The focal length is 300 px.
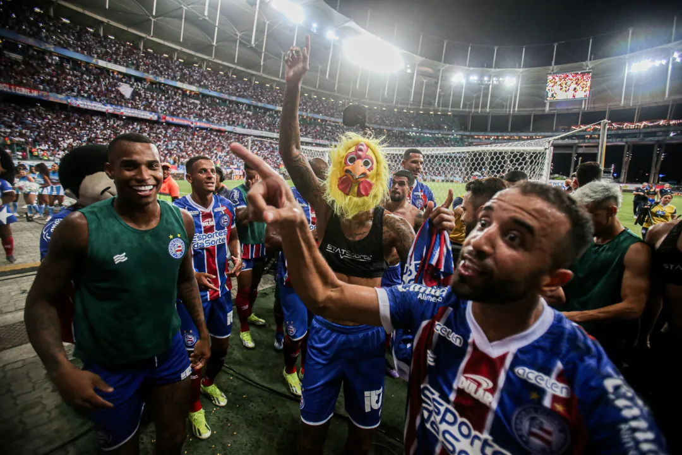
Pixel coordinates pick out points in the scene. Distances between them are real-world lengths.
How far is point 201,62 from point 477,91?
4475cm

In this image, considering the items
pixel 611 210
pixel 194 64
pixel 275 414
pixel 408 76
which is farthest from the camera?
pixel 408 76

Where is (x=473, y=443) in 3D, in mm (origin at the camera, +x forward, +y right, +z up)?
(1156, 515, -838)

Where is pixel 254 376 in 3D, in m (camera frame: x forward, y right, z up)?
(3.61, -1.05, -1.80)

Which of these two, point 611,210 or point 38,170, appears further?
point 38,170

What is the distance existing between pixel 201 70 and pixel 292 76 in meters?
43.3

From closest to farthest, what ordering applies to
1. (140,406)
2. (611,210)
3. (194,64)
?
(140,406)
(611,210)
(194,64)

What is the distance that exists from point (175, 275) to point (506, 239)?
2081 millimetres

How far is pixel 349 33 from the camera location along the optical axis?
119 feet

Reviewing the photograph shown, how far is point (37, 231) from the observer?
895cm

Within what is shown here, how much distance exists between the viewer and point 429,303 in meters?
1.46

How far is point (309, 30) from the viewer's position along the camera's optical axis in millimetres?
35125

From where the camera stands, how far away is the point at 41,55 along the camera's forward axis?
82.5ft

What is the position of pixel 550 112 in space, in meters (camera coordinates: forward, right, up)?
(47.97, 33.64, 18.42)

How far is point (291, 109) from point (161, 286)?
5.62ft

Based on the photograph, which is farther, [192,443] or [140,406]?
[192,443]

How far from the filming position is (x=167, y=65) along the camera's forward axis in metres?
34.1

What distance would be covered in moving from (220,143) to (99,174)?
35628 mm

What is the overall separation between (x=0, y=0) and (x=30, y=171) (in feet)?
72.3

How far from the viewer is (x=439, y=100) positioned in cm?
5581

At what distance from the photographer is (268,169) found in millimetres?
1196

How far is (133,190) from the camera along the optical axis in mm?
1977

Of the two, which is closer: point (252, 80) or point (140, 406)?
point (140, 406)
